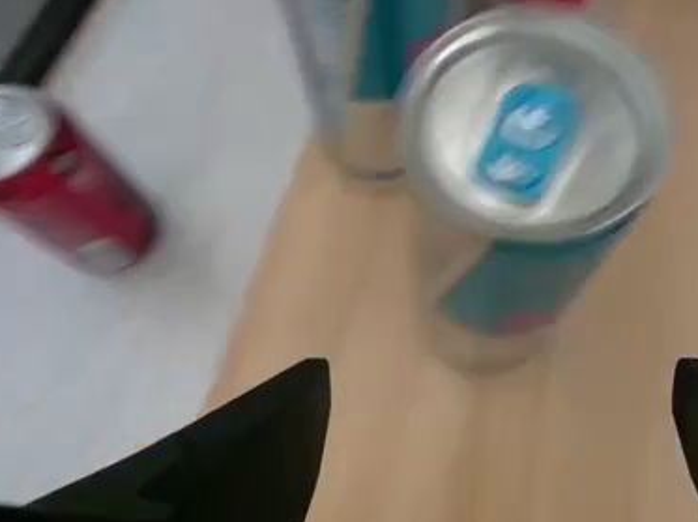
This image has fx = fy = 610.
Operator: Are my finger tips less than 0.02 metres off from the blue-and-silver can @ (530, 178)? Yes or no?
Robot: No.
